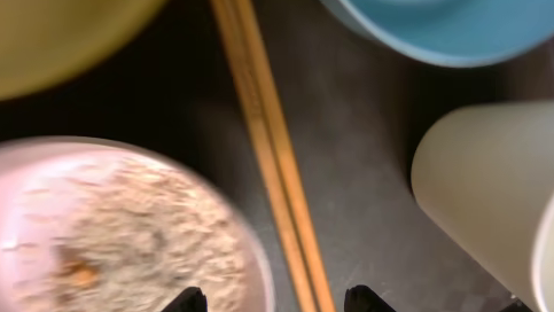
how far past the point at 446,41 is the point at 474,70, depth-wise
4.3 centimetres
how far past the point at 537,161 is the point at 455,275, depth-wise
9.5 centimetres
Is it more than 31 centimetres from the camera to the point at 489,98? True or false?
false
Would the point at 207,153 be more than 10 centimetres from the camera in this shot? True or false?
true
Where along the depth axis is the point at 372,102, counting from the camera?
16.7 centimetres
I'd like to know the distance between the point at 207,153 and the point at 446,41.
10.0 centimetres
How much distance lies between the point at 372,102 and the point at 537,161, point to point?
7.8 centimetres
